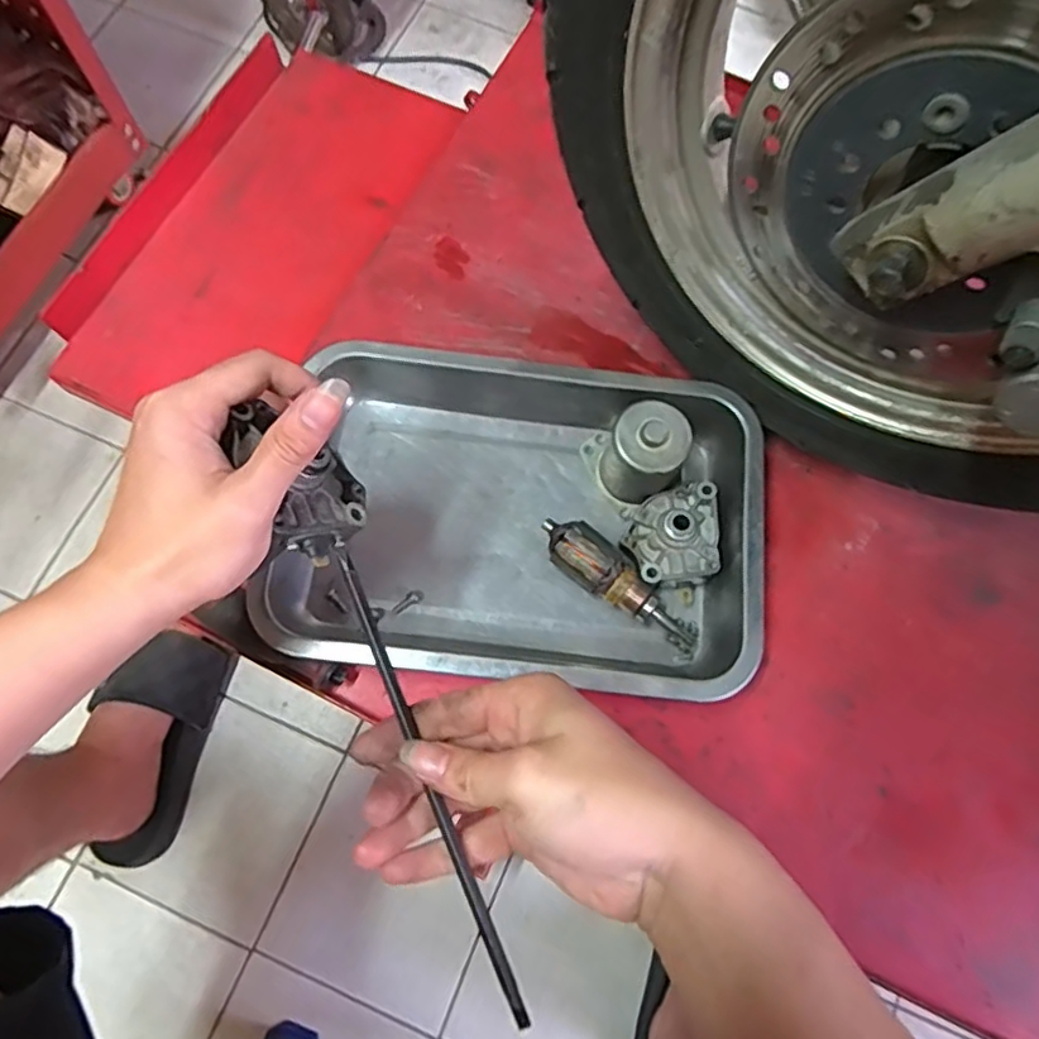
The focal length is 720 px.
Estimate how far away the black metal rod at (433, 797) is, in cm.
31.5
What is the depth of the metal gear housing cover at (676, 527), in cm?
48.4
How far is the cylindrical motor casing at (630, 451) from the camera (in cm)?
47.7
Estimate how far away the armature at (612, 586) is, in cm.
47.0
